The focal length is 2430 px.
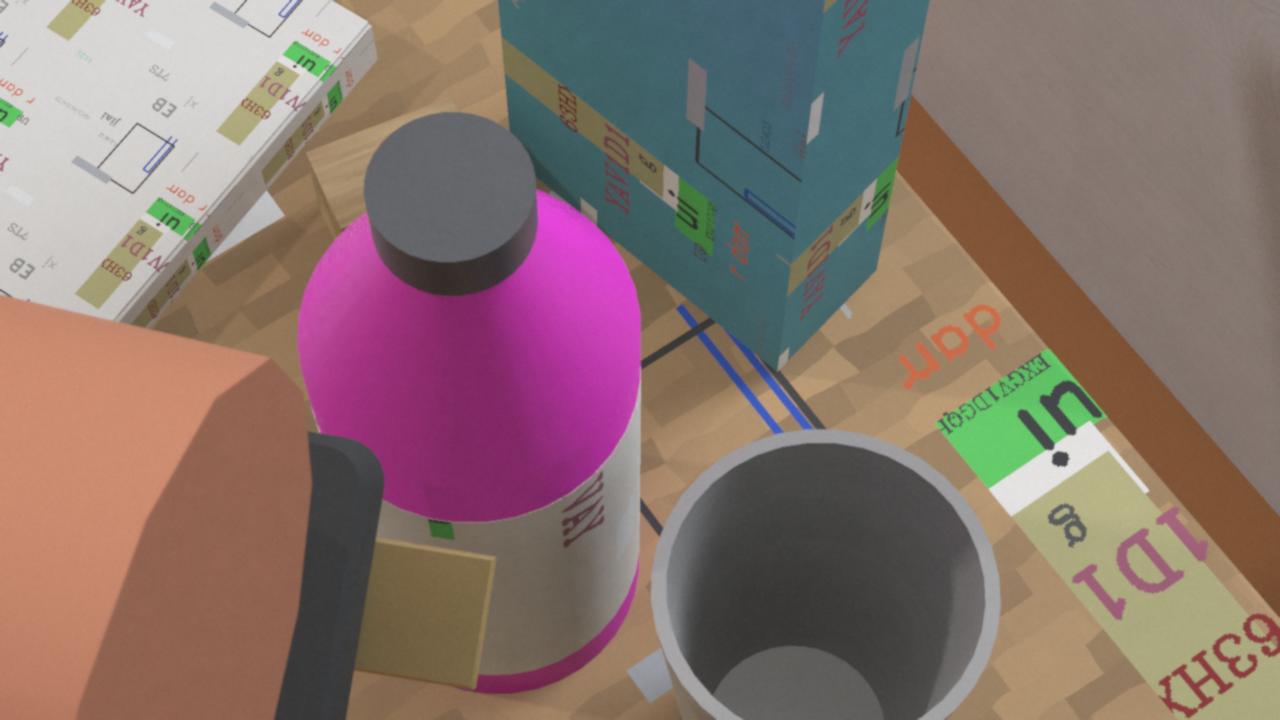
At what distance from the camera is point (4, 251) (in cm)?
60.6

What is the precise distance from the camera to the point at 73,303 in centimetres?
60.0

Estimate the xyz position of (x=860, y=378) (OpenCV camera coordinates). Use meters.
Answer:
(0.056, 0.005, 0.611)

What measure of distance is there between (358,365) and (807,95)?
0.110 meters

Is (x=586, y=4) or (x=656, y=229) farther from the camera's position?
(x=656, y=229)

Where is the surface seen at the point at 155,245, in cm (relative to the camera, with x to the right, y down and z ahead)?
(-12.1, -2.9, 60.7)

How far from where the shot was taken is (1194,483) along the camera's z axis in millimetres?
1345

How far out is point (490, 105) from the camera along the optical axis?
64.5 centimetres

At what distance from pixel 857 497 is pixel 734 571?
1.46 inches

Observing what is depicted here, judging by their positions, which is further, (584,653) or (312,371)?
(584,653)

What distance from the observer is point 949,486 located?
489 millimetres

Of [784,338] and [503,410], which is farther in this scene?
[784,338]

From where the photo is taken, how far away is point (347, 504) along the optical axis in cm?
36.9

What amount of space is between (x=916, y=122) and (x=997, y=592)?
3.239ft

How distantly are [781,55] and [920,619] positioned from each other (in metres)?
0.128

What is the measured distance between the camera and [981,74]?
1357mm

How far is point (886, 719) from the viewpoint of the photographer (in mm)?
567
